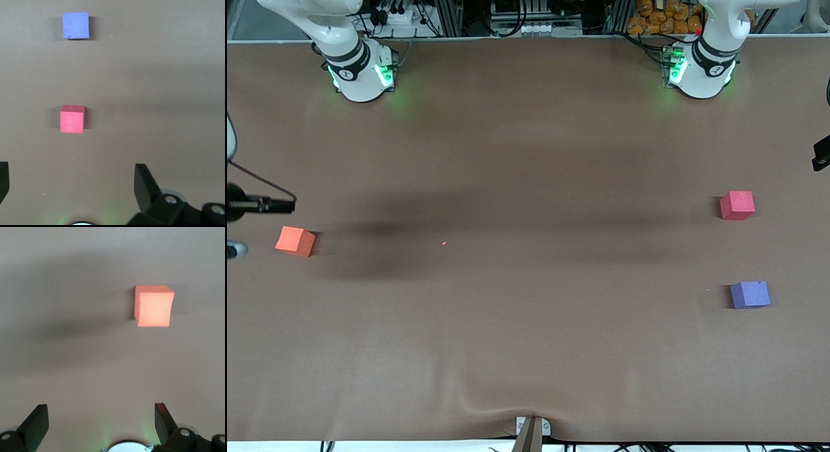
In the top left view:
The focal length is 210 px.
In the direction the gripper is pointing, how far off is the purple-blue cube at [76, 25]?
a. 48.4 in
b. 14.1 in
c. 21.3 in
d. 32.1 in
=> b. 14.1 in
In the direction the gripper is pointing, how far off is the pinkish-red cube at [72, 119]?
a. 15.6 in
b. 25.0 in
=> a. 15.6 in
